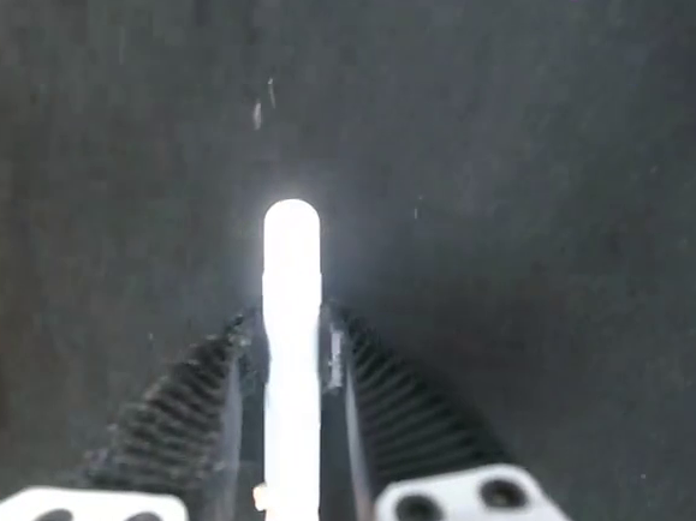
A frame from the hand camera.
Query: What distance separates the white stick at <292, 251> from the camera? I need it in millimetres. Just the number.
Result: 122
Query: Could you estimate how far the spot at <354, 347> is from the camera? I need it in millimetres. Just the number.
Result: 115
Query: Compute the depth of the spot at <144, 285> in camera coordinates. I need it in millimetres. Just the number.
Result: 121
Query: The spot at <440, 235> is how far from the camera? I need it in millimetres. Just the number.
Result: 125
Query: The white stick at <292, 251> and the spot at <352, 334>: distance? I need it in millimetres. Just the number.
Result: 23
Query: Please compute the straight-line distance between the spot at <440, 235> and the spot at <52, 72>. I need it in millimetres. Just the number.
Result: 87
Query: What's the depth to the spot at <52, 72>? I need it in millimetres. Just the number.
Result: 105
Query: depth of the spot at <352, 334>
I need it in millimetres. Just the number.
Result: 118
